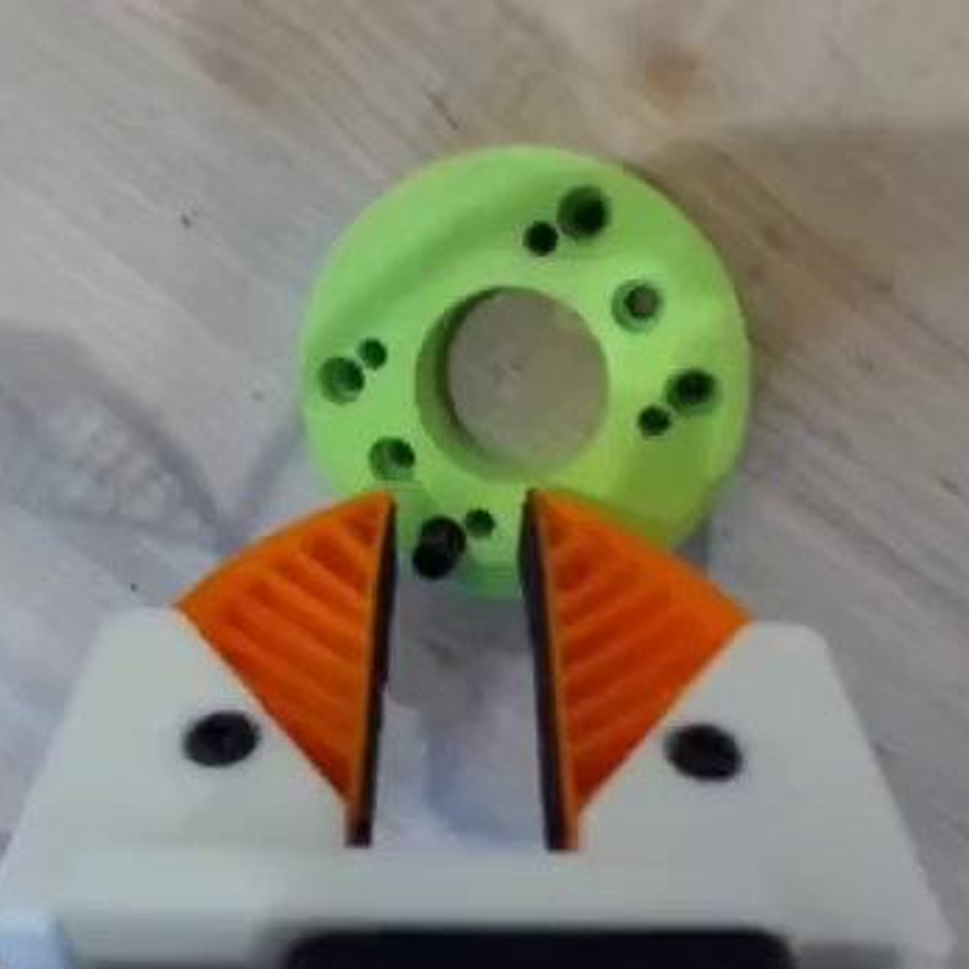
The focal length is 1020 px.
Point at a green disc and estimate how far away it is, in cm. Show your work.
Location: (512, 219)
Edge pixels: (308, 429), (734, 296)
Apparent size = √((734 - 308)² + (429 - 296)²) = 446 px
Real size ≈ 9.2 cm
Depth = focal length × real size / apparent size = 1020 × 9.2 / 446 = 21.0 cm
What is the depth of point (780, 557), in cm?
21.3
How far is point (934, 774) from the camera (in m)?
0.216
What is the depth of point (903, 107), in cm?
19.0
